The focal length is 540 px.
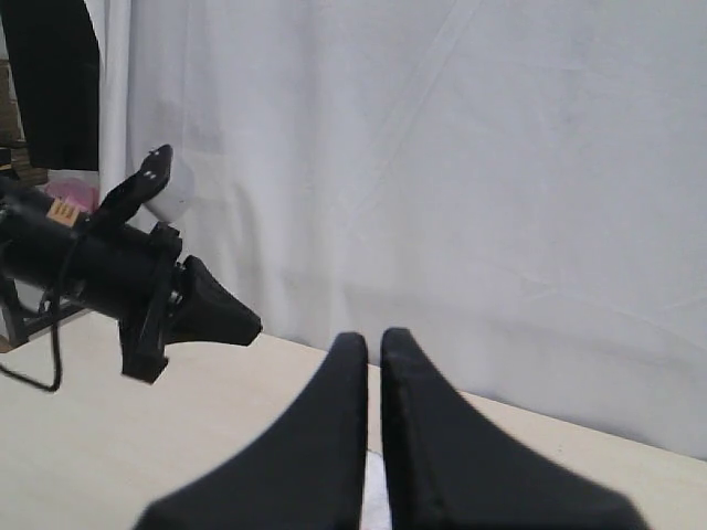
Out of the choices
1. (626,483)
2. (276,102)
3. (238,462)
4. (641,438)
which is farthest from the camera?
(276,102)

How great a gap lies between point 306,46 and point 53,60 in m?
0.636

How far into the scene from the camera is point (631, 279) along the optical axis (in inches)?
25.46

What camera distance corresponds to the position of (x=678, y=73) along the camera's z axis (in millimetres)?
574

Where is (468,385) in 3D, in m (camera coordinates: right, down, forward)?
(0.165, 0.202, 0.776)

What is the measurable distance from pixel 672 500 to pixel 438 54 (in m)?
0.576

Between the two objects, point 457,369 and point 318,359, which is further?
point 318,359

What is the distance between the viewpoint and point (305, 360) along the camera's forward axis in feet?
2.754

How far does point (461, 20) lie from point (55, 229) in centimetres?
51.2

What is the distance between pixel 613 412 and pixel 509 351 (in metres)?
0.143

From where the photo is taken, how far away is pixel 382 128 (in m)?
0.730

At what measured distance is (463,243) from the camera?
724 millimetres

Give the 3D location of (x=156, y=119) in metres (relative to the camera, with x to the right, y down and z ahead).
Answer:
(-0.313, -0.199, 0.875)

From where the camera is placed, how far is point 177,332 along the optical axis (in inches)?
14.34

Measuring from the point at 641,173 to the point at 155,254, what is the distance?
1.715 feet

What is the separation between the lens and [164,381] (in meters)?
0.771

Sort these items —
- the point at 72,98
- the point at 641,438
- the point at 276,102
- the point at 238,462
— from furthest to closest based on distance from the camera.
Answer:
the point at 72,98, the point at 276,102, the point at 641,438, the point at 238,462

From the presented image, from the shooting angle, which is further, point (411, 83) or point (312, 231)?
point (312, 231)

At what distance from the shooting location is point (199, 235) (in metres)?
0.902

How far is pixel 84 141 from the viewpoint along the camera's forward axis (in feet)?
3.706

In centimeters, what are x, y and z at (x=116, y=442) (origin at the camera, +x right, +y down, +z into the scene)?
(-28.1, 23.6, 65.5)

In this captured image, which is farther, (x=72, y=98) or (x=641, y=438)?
(x=72, y=98)

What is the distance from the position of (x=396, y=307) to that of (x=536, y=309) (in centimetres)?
19.5
